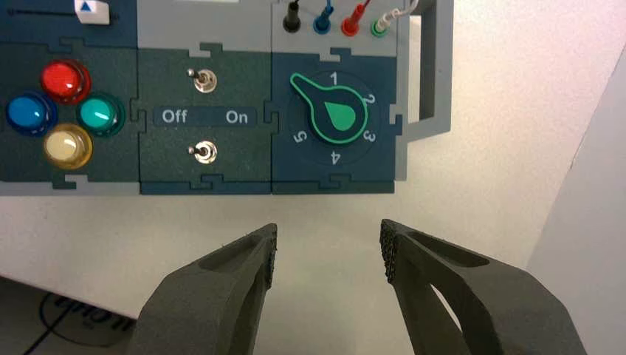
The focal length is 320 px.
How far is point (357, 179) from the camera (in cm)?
25.1
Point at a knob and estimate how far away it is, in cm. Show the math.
Position in the image: (66, 79)
Edge pixels: (50, 96), (81, 65)
Size in the image = sqrt((81 - 50)**2 + (96 - 65)**2) = 44 px
Actual size ~ 3.0 cm
Distance from the camera = focal length * actual size / size in the image = 320 * 3.0 / 44 = 21.8 cm
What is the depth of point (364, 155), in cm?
25.0
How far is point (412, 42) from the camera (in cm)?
31.0
